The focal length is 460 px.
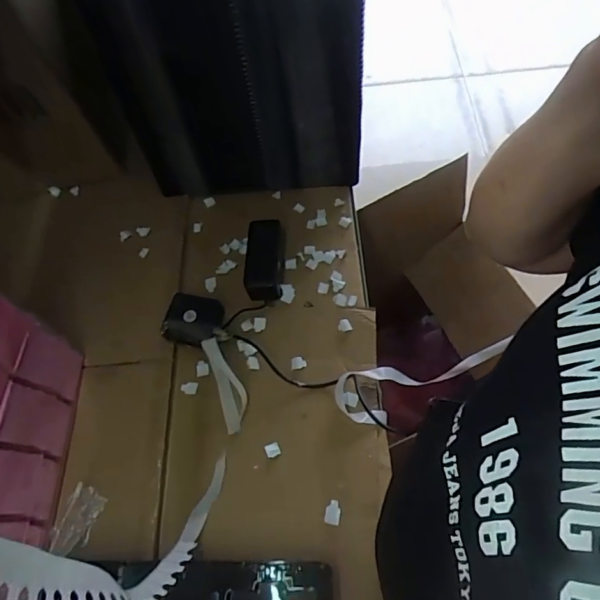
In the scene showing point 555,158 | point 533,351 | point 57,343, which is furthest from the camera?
point 57,343

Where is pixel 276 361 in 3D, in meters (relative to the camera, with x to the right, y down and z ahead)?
(-0.036, 0.092, 0.692)

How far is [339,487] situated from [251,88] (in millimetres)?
627

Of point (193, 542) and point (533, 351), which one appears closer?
point (533, 351)

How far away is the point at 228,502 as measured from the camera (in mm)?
598

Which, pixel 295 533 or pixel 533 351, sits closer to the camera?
pixel 533 351

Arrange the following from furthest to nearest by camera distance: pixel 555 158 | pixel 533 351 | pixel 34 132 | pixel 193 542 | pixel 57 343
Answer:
pixel 34 132 > pixel 57 343 > pixel 193 542 > pixel 533 351 > pixel 555 158

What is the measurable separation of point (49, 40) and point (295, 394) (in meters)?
0.607

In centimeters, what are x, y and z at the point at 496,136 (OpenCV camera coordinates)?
(72.3, -60.1, 170.4)

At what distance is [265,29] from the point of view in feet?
2.167

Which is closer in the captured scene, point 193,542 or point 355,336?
point 193,542

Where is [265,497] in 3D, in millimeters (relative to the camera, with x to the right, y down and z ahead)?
(-45, 257, 602)

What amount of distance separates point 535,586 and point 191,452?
508 millimetres

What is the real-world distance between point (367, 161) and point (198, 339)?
5.145ft

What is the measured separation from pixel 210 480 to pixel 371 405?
0.240m

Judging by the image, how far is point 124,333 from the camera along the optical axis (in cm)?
73.0

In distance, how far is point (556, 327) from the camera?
0.782ft

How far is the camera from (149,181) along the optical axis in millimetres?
838

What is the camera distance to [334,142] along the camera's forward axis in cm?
88.6

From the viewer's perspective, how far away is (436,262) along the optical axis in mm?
1094

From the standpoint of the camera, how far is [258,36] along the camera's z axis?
2.199ft

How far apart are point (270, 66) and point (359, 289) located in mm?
379

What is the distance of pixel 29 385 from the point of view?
0.598m
